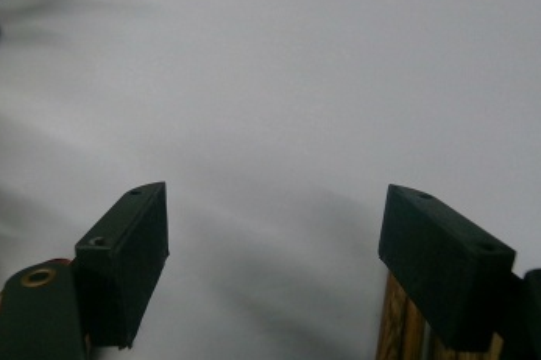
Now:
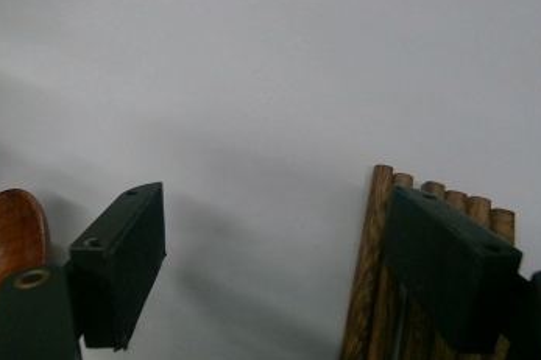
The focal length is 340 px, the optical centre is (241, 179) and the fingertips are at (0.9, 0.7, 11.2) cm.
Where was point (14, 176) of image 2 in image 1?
[55, 237]
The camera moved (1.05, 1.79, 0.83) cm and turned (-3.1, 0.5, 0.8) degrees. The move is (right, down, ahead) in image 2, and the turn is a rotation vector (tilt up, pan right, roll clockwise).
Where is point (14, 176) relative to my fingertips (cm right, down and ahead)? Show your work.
Match in image 1: (55, 237)
Lens distortion: small
Without the rotation = (55, 237) rotated by (3.1, -0.5, -0.8) degrees = (53, 221)
Disparity in y = 221 − 176 = 45 px
Pixels from centre = 221 − 179 = 42 px
Depth = (focal length × move down − pixels from centre × move ahead) / disparity = (340 × 1.79 − 42 × 0.83) / 45 = (608.6 − 34.86) / 45 = 573.74 / 45 = 12.7 cm
Right of the camera = (x − centre x) × depth / focal length = (14 − 241) × 12.7 / 340 = -8.5 cm
Down from the camera = (y − centre y) × depth / focal length = (176 − 179) × 12.7 / 340 = -0.1 cm
Offset = (right, down, depth) − fingertips = (-8.5, -0.1, 12.7) − (0.9, 0.7, 11.2) = (-9.4, -0.8, 1.5) cm
If I closed now, would that point be between the fingertips? no
